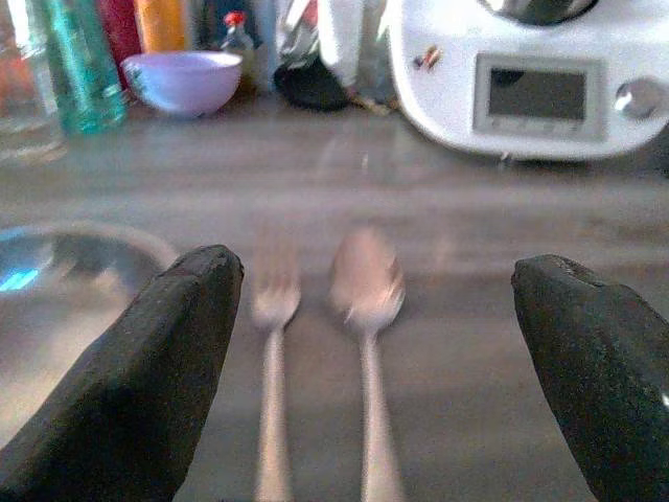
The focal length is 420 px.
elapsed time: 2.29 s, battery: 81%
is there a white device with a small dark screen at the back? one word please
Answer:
yes
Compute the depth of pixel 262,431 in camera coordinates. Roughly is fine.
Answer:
The distance from the camera to pixel 262,431 is 16 centimetres.
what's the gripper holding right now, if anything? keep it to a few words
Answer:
nothing, it's empty
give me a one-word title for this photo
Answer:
cutlery
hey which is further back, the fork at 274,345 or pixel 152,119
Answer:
From the camera's viewpoint, the farther of the fork at 274,345 and pixel 152,119 is pixel 152,119.
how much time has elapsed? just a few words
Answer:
2.29 s
